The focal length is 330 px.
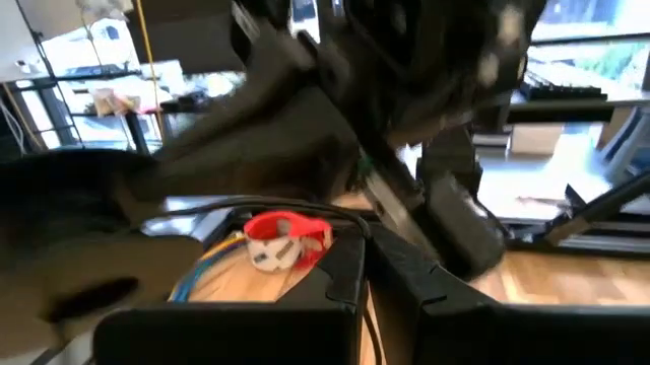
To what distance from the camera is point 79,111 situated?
2.113 meters

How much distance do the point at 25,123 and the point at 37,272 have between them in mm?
4728

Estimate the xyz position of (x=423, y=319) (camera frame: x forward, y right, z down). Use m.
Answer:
(0.055, 0.016, 0.023)

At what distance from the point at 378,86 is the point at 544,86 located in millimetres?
813

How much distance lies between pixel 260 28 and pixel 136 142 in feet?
9.190

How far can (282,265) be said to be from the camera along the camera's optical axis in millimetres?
478

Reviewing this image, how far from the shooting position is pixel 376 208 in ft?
0.455

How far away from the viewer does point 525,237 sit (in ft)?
1.548

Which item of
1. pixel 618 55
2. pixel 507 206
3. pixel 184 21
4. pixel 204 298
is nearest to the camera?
pixel 204 298

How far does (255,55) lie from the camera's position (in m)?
0.135

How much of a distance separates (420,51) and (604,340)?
0.338ft

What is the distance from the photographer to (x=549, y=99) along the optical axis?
29.25 inches

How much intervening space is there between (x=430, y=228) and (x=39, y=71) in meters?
4.597

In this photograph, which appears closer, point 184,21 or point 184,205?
point 184,205

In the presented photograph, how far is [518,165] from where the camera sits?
2.521 meters

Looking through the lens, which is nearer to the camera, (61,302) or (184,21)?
(61,302)

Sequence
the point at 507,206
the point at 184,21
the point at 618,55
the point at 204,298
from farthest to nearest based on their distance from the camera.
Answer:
the point at 184,21 > the point at 618,55 > the point at 507,206 > the point at 204,298

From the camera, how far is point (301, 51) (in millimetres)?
134

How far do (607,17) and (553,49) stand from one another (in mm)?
375

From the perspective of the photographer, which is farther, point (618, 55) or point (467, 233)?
point (618, 55)

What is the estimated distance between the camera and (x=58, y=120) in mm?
3638

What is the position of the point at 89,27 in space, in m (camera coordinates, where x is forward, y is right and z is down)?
(3.218, -2.359, -1.567)

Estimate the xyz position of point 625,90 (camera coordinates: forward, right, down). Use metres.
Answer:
(0.736, 0.672, -0.215)
